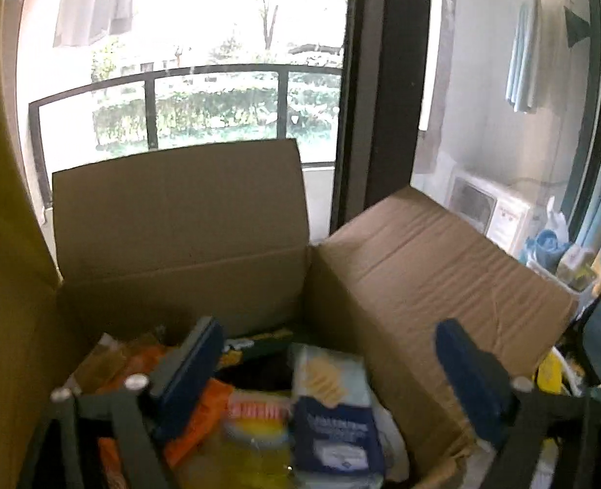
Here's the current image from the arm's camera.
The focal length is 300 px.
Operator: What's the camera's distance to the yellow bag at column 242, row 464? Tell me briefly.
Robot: Looks like 0.131 m.
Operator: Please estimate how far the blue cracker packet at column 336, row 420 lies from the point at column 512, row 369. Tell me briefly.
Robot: Close to 0.114 m.
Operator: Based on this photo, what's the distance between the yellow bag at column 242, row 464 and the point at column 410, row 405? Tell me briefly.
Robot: Somewhere around 0.114 m.
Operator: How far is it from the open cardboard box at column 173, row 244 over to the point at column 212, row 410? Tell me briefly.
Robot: Roughly 0.163 m.
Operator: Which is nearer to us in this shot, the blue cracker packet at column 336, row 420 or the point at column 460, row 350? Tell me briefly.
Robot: I'd say the point at column 460, row 350.
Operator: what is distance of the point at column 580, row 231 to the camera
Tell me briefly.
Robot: About 0.659 m.
